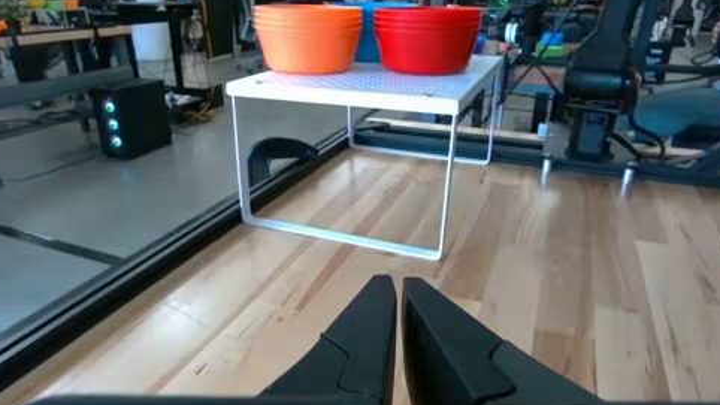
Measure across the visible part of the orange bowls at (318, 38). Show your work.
True size ≈ 10.7 cm
Edge pixels: (257, 38), (359, 38)
Size in the image = 359 - 257 = 102 px
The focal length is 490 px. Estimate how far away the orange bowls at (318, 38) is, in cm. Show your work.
Depth = focal length * true size / size in the image = 490 * 10.7 / 102 = 51.4 cm
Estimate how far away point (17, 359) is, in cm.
32.3
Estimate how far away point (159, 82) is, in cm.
306.4
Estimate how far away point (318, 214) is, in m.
0.546
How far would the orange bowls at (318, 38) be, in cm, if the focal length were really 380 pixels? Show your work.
Depth = focal length * true size / size in the image = 380 * 10.7 / 102 = 39.9 cm
